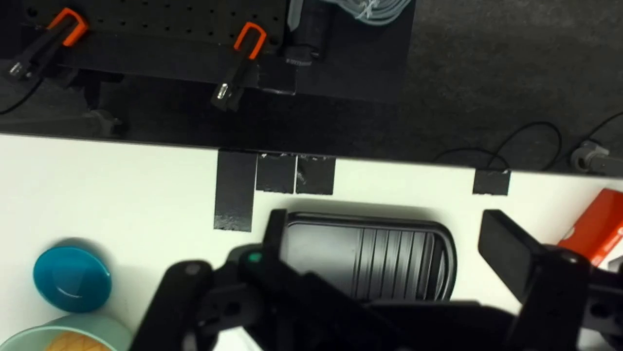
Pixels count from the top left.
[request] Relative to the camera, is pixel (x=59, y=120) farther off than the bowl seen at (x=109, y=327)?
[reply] yep
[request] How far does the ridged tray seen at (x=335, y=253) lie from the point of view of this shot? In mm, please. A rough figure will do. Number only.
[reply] 482
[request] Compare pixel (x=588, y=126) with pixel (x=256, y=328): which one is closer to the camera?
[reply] pixel (x=256, y=328)
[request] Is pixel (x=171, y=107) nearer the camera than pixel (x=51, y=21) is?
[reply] nope
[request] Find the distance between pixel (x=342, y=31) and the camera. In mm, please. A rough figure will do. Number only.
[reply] 450
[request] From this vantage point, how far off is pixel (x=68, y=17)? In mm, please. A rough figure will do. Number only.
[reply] 418
